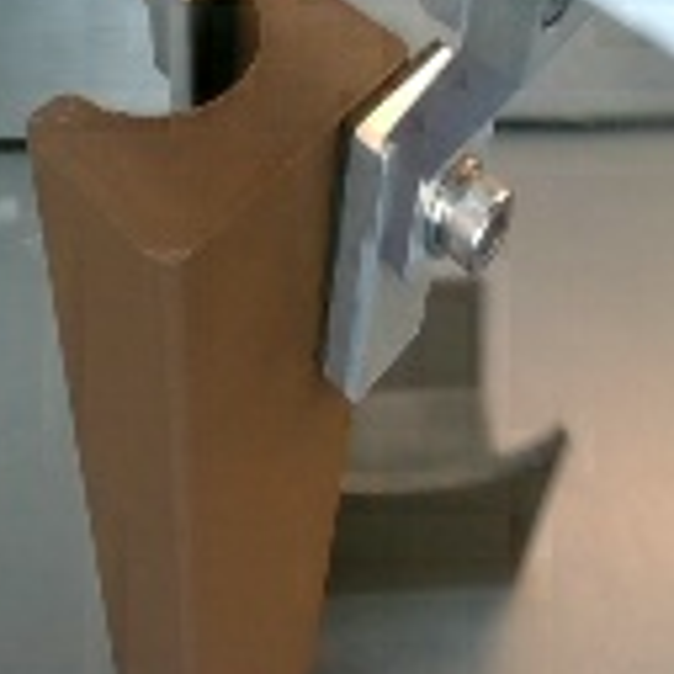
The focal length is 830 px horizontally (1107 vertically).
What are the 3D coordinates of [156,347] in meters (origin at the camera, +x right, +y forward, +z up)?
(-0.027, 0.124, -0.001)

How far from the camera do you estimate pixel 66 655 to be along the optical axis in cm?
32.6

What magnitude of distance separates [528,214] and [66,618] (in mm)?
299

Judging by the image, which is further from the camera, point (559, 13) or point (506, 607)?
point (506, 607)

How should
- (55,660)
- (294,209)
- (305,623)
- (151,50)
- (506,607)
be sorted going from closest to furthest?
(294,209), (305,623), (55,660), (506,607), (151,50)

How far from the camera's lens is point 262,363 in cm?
14.2

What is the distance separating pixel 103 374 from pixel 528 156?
1.342ft

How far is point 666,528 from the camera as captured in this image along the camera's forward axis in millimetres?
383

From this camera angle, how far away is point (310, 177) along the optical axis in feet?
0.417

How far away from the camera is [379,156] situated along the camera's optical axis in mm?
121

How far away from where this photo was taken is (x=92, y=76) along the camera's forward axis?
0.489m

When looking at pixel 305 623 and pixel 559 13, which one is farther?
pixel 305 623

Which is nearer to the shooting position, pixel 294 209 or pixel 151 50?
pixel 294 209

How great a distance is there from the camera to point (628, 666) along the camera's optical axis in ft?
1.136

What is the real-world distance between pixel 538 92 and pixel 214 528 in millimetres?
417

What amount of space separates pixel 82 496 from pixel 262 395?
247mm

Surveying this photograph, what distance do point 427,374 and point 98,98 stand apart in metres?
0.236

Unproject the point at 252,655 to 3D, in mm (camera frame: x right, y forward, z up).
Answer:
(-20, 189, -56)

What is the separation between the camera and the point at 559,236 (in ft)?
1.566

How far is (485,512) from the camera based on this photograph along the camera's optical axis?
1.071 ft

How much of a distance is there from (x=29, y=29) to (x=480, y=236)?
0.429 meters

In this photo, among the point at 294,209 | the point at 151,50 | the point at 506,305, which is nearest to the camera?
the point at 294,209

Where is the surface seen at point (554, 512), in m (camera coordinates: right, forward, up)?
(0.097, 0.383, -0.060)
